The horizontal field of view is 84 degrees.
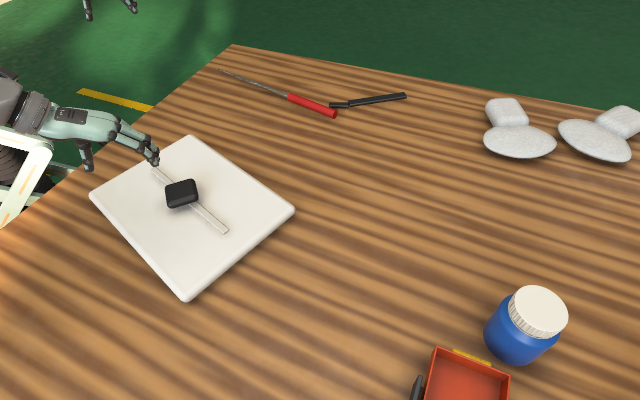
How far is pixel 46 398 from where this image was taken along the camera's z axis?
58.0 centimetres

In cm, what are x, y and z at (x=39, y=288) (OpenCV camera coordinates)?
(-56.2, 17.7, 71.4)

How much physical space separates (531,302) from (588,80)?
269.8cm

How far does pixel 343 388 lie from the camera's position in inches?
22.39

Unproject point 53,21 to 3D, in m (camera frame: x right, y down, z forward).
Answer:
(-2.707, -1.813, 3.621)

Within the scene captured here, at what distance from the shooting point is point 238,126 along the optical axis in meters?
1.03

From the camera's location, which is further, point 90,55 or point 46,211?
point 90,55

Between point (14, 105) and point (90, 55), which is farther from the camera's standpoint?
point (90, 55)

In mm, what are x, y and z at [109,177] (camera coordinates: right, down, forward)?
(-542, -58, 918)

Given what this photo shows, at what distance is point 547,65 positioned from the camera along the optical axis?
263.3cm

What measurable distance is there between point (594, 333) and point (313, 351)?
47.9 centimetres

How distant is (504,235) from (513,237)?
0.057 feet

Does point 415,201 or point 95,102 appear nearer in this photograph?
point 415,201

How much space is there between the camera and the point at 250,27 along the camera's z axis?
3.31 meters

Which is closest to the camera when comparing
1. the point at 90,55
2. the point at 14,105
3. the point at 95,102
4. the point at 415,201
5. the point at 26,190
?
the point at 14,105

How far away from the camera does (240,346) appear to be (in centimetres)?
62.0

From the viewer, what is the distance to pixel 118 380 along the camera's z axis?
59.3cm

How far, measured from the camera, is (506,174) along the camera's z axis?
0.86 m

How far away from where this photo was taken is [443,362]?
575 millimetres

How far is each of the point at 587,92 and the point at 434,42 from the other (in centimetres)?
116.9

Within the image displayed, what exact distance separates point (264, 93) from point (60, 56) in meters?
3.00

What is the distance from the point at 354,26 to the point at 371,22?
17.3cm

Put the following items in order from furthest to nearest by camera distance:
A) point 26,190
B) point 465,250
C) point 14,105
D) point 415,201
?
1. point 26,190
2. point 415,201
3. point 465,250
4. point 14,105
